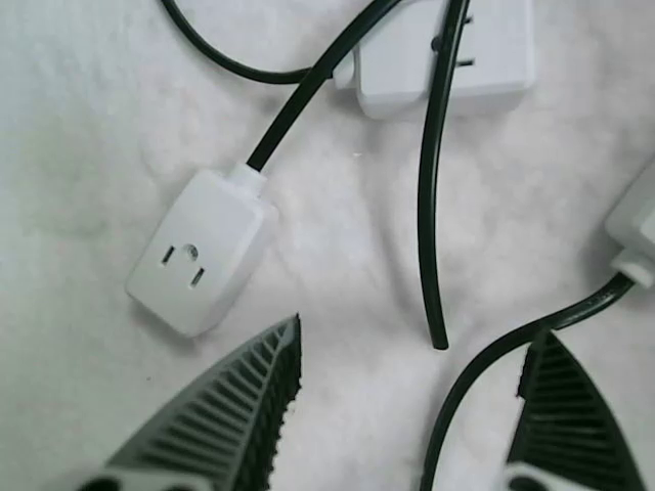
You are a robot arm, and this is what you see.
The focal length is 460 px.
Seen from the camera, the white two-prong plug at (x=201, y=256) lies at a depth of 12.7 centimeters.
Lengthwise, the white two-prong plug at (x=201, y=256) comes in at around 4.9 centimeters.
The white two-prong plug at (x=201, y=256) is approximately 2.8 centimeters in width.
Between the white two-prong plug at (x=201, y=256) and the white outlet block at (x=390, y=67), the distance is 7.0 centimeters.
